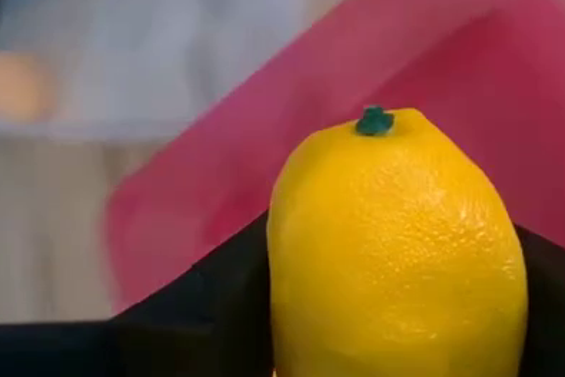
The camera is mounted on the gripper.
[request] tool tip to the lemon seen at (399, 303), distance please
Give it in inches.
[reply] 1.6
